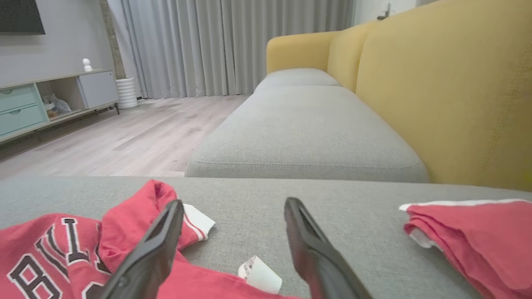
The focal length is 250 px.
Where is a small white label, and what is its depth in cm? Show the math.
Pixel: (254, 271)
Opposite edges: (244, 262), (277, 293)
Size in the image = sqrt((277 - 244)^2 + (293 - 262)^2) = 45 px
Real size: about 3.6 cm
Distance = focal length * real size / size in the image = 250 * 3.6 / 45 = 20.0 cm
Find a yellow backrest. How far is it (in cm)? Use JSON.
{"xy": [457, 73], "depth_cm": 50.2}
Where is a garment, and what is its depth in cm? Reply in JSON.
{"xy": [0, 292], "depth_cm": 19.4}
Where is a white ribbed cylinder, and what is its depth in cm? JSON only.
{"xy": [125, 83], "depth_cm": 306.4}
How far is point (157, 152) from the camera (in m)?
1.67
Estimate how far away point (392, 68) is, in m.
0.86
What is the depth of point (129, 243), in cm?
22.7
